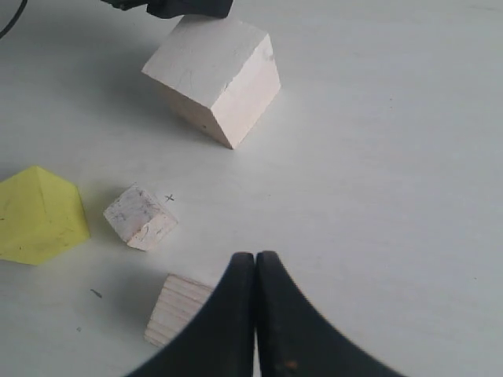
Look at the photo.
- In image terms, which way, left or right, should the gripper shift to go from the big pale block at 214,66 over to the smallest cube at 137,216?
- left
- If something is placed just left of the smallest cube at 137,216 in the picture, is it on the side of the smallest cube at 137,216 that faces the big pale block at 214,66?
- no
- Suppose the image is rotated 180 degrees. Which of the small block at 182,298 or the smallest cube at 137,216 would end up nearer the bottom edge?
- the smallest cube
